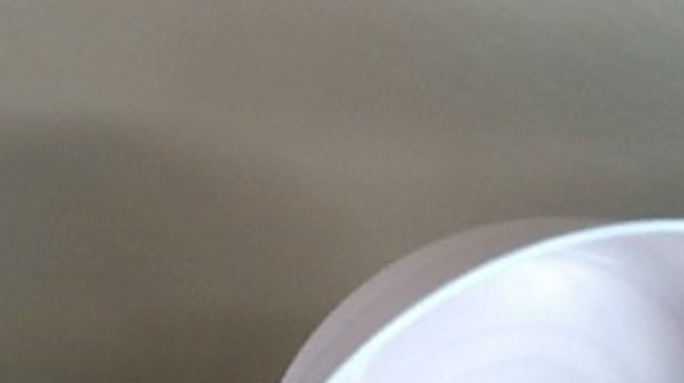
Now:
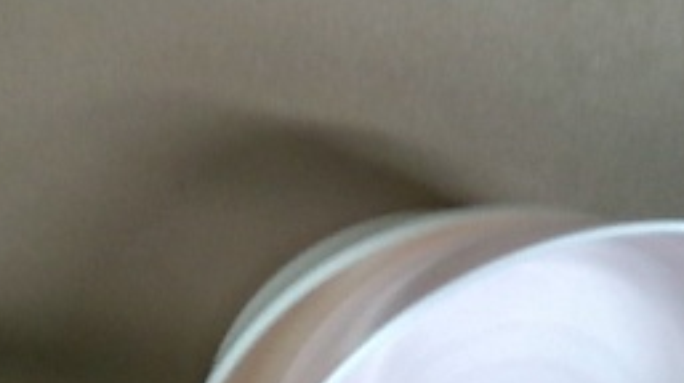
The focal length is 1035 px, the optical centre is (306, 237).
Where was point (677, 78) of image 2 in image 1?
out of view
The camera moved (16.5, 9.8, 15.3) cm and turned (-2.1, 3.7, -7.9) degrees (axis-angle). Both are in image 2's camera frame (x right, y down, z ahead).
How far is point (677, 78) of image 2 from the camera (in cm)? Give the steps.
Same point in image 1: out of view, so can't triangulate
Estimated depth ≈ 21.7 cm
